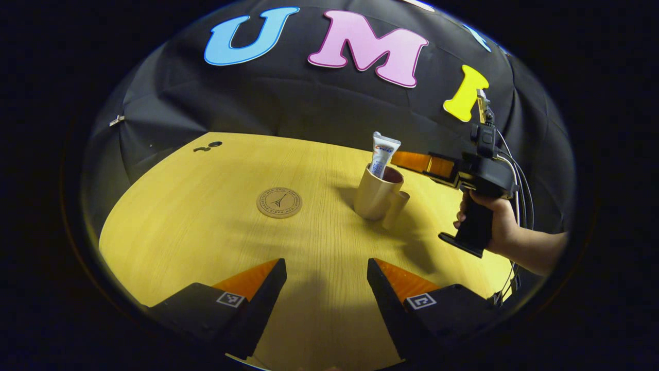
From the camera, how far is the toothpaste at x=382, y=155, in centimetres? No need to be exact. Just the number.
27

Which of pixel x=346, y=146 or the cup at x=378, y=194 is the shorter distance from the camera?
cup at x=378, y=194

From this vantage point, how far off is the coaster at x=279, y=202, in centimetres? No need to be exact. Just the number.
32

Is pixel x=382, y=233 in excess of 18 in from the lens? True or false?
false

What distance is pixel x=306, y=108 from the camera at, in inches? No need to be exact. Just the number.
19

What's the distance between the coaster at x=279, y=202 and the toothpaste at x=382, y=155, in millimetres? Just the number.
221

